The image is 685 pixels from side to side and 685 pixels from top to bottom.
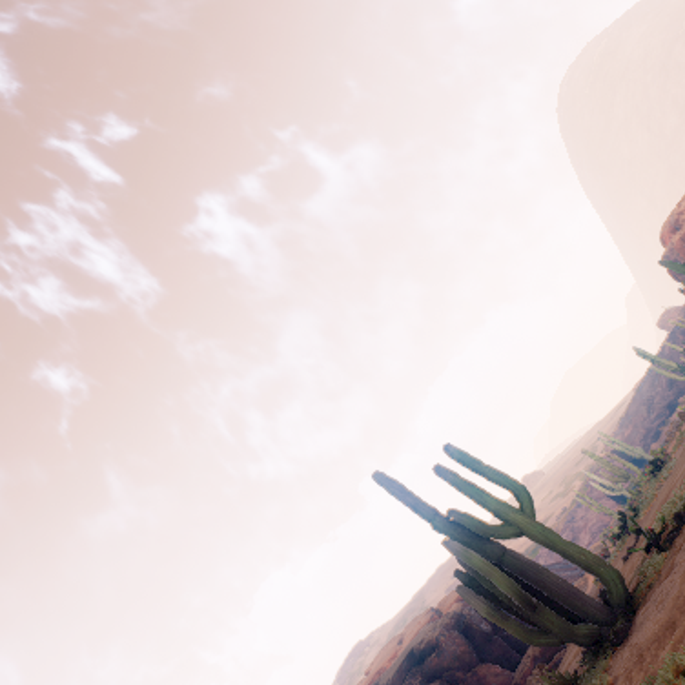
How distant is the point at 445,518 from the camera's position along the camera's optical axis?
974cm

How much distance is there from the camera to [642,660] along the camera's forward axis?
18.2 ft

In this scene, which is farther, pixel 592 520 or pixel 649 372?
pixel 649 372

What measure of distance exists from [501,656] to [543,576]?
476 inches

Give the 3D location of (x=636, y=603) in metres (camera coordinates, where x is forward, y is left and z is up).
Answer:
(8.24, -3.63, -3.32)

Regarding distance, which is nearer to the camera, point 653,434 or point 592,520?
point 592,520

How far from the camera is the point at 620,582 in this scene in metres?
8.51

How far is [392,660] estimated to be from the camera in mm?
22949

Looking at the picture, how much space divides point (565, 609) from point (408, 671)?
12.7 metres

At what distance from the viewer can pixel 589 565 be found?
28.4 feet

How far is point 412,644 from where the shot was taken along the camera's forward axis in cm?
2056

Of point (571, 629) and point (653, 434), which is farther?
point (653, 434)

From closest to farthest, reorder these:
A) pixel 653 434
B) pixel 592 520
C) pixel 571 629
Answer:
pixel 571 629
pixel 592 520
pixel 653 434

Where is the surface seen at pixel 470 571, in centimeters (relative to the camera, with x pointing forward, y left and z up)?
(878, -171, -324)

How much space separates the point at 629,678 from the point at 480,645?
49.1 ft

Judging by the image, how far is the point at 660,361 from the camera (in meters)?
48.8

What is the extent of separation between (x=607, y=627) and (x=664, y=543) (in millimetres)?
1741

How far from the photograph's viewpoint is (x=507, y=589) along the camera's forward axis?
8.29 meters

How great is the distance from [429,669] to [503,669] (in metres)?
2.30

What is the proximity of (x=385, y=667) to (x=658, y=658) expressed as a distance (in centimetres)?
2033

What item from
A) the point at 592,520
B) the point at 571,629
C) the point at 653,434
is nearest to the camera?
the point at 571,629

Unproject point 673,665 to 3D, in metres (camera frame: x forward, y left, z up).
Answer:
(4.09, -2.00, -2.02)

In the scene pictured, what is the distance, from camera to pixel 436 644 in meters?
19.1
